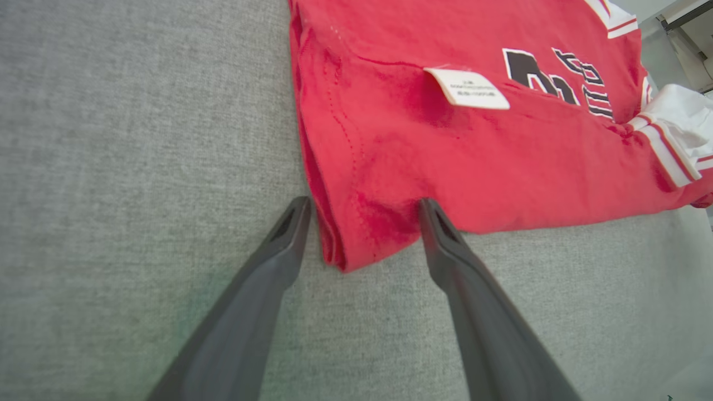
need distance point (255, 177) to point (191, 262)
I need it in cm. About 3.4cm.
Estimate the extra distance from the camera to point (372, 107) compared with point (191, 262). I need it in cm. About 3.5cm.
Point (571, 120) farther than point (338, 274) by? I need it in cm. About 6.7cm.
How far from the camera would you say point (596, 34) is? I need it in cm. About 27.2cm.
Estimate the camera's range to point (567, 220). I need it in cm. About 16.5cm.
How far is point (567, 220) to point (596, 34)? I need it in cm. About 24.5cm.
